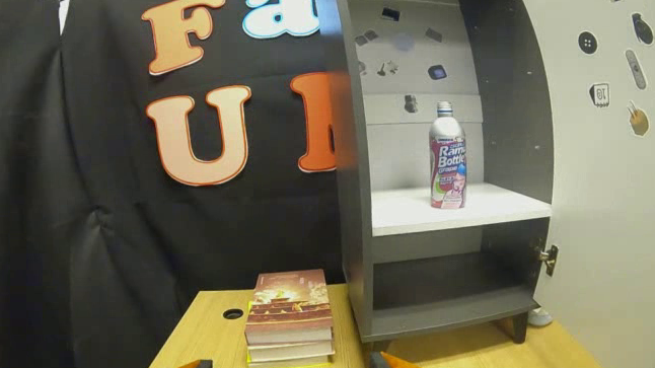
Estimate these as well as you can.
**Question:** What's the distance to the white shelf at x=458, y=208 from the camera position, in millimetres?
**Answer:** 516 mm

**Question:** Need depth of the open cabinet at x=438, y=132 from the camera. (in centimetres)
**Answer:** 50.4 cm

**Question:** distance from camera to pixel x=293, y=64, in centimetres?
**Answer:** 85.9 cm

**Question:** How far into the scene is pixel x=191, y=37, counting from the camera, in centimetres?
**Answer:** 83.5 cm

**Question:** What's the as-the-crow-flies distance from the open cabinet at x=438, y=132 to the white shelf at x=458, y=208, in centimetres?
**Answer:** 14.4 cm

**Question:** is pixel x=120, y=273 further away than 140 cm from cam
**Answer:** No

